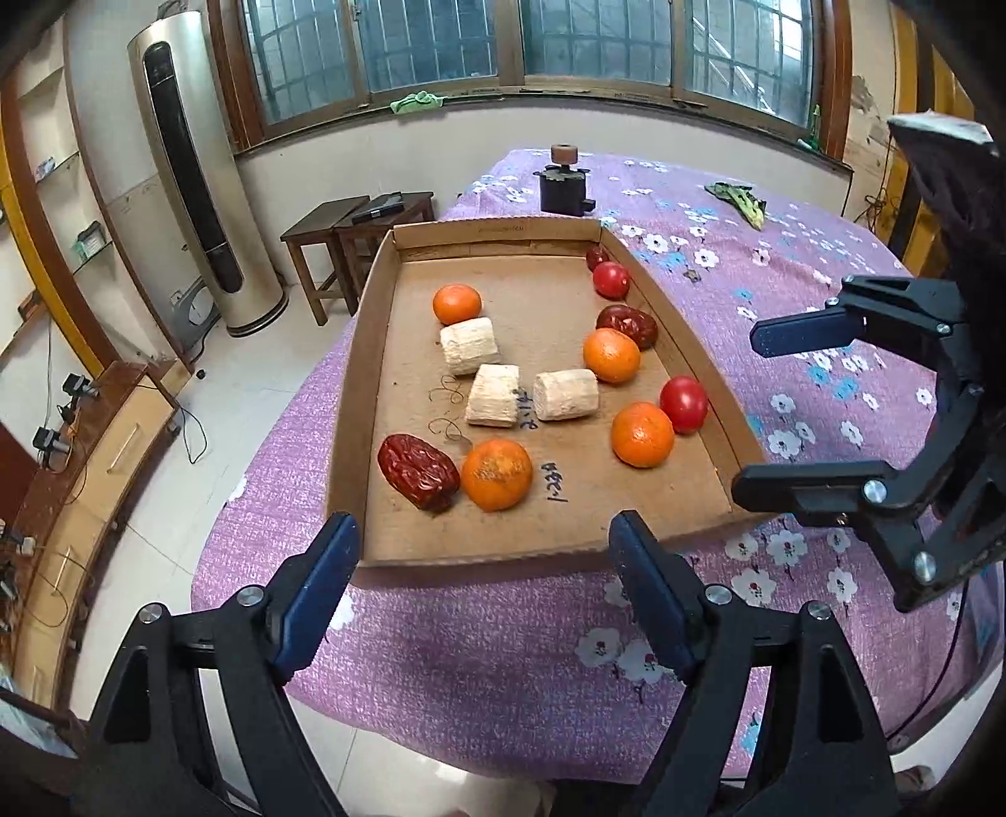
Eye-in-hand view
Leave the rightmost of the two items and take the other. Which one gets taken, the wrinkled dark red date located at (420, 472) or the red tomato located at (683, 395)?
(A) the red tomato
(B) the wrinkled dark red date
B
To put the wrinkled dark red date on the opposite side of the red tomato located at (683, 395) in the camera's view, should it be moved right or left?
(A) right
(B) left
A
